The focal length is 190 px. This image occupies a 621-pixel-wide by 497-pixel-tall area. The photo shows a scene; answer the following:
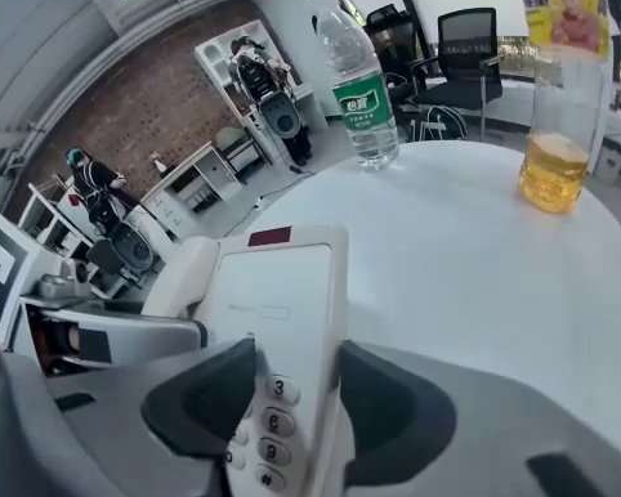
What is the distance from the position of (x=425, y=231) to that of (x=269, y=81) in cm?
191.4

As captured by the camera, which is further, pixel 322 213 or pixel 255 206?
pixel 255 206

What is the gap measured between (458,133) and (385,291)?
1.288 m

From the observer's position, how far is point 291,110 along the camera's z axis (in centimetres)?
155.7

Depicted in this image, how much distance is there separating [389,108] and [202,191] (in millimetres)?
3047

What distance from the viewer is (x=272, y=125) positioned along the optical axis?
1.584 metres

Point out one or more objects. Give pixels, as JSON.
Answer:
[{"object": "clear water bottle", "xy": [357, 84]}, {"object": "telephone", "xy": [269, 298]}]

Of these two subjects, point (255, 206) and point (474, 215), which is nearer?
point (474, 215)

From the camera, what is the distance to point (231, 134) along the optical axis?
248.9 cm

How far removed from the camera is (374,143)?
0.221 meters

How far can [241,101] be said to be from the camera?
7.449 ft

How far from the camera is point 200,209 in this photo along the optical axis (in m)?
2.718

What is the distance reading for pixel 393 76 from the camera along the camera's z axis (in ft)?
4.569

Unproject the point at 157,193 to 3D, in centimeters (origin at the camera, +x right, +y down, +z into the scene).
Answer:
(-205.3, -74.8, 213.0)

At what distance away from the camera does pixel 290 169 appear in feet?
6.982

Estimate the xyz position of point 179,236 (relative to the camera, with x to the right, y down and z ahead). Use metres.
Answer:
(-1.932, -0.182, 2.513)

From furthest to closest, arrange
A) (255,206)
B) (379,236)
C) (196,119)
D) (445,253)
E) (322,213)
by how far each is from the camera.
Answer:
(196,119)
(255,206)
(322,213)
(379,236)
(445,253)

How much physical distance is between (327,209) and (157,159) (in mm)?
3153
